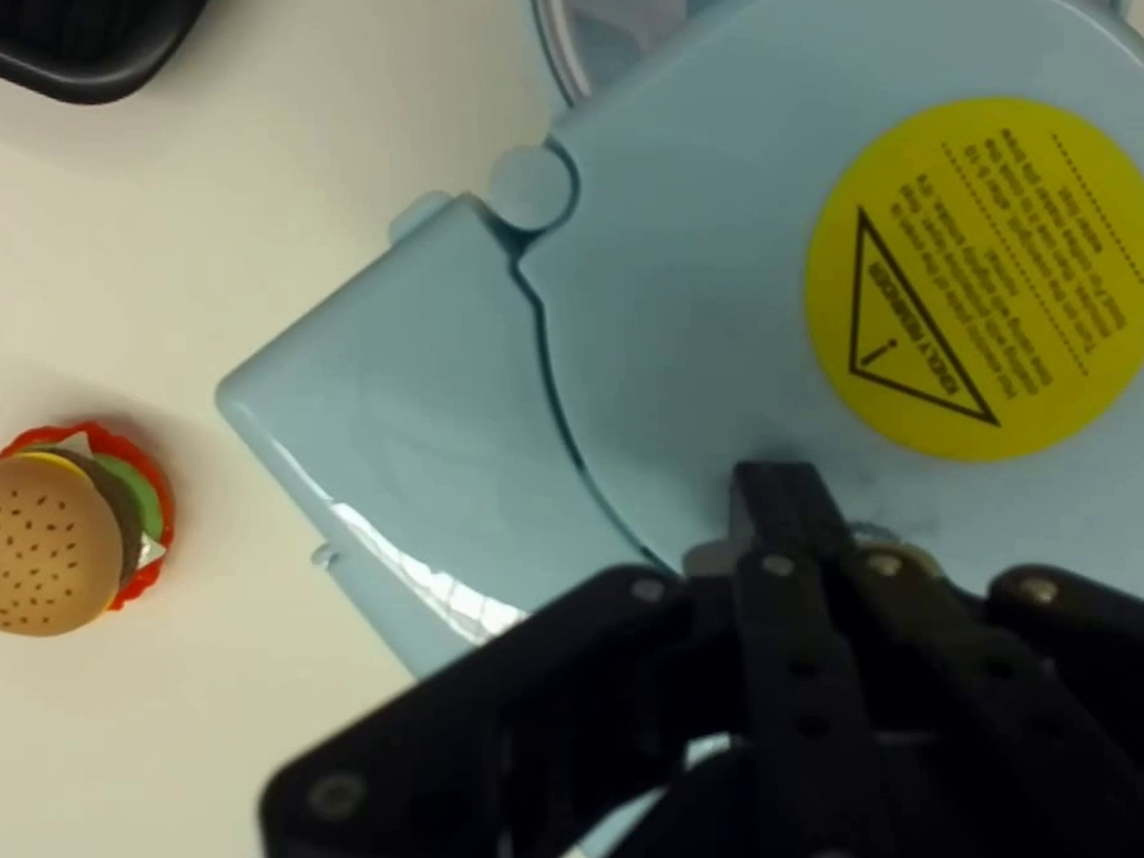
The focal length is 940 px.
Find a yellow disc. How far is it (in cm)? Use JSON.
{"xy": [986, 277], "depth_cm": 16.8}
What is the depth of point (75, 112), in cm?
36.5
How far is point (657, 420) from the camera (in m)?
0.172
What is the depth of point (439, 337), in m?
0.169
